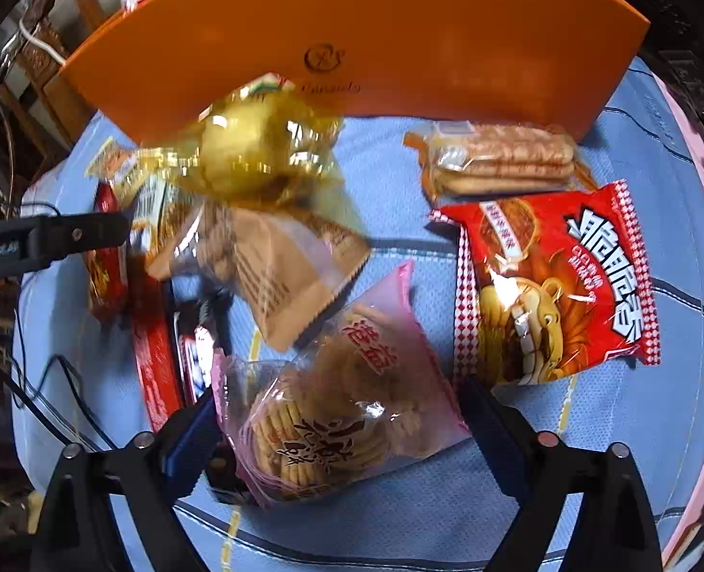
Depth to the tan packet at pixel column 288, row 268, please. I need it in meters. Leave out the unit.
0.110
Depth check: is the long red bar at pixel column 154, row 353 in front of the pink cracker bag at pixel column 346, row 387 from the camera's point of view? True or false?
False.
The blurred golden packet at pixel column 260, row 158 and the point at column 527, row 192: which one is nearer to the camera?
blurred golden packet at pixel column 260, row 158
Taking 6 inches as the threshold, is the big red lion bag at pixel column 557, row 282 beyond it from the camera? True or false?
False.
